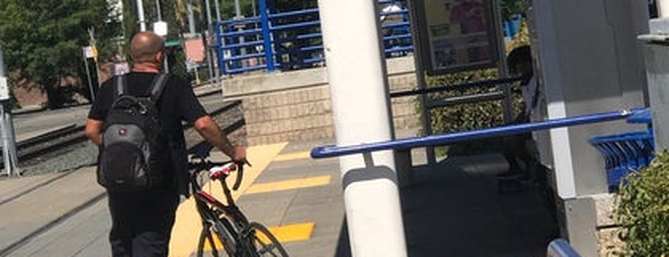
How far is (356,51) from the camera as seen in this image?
7854 mm

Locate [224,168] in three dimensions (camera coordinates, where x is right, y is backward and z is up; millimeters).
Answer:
(-619, -7985, -224)

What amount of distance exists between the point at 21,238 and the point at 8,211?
3206 millimetres

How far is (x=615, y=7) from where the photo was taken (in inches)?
346

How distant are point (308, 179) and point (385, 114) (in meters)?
8.65

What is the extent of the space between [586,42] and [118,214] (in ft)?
10.3

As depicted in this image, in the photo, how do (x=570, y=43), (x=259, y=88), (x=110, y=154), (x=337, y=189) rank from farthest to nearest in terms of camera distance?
(x=259, y=88)
(x=337, y=189)
(x=570, y=43)
(x=110, y=154)

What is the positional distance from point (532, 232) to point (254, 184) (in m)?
6.59

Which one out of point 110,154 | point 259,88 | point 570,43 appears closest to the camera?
point 110,154

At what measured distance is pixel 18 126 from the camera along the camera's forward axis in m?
55.4

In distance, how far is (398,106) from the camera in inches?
905

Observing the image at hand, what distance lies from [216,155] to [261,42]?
323 centimetres

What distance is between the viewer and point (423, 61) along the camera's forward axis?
14500 millimetres

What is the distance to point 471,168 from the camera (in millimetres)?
15725

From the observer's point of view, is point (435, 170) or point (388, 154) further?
point (435, 170)

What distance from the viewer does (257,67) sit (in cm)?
2423

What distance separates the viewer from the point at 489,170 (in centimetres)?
1532

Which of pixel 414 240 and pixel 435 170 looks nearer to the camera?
pixel 414 240

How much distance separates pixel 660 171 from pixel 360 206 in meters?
3.41

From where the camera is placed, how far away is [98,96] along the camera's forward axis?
7777mm

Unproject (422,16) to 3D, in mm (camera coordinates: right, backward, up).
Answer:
(897, -14456, 1141)

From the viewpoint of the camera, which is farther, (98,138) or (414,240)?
(414,240)

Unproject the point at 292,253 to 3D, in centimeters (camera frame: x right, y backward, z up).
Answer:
(-32, -1084, -95)
